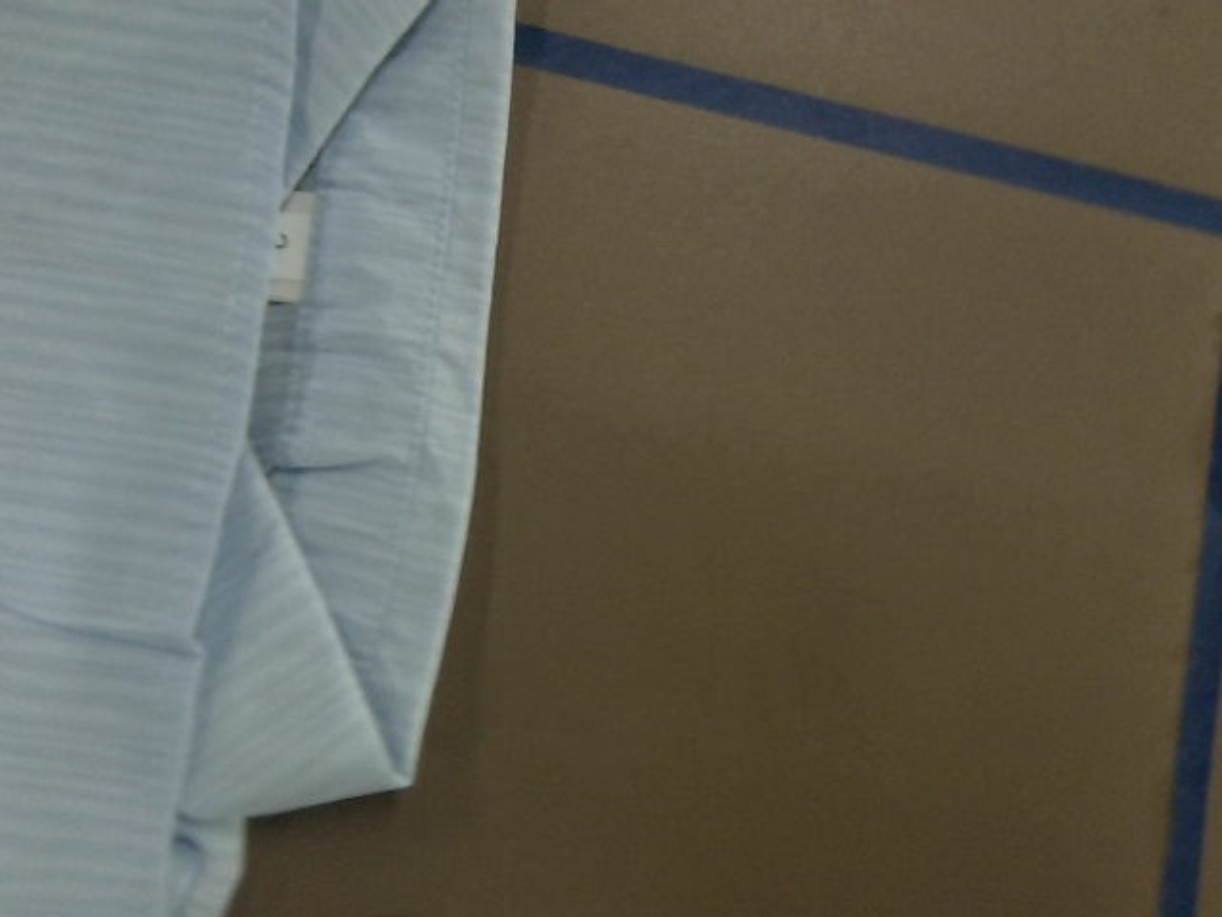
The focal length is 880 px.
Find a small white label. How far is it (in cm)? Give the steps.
Pixel: (289, 249)
Edges: (285, 304), (300, 191)
Span in pixels = sqrt((300 - 285)**2 + (304 - 191)**2) = 114 px
Real span ~ 2.6 cm
Depth = focal length * real span / span in pixels = 880 * 2.6 / 114 = 20.1 cm
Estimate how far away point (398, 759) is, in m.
0.185
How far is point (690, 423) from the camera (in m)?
0.205
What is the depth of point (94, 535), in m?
0.184
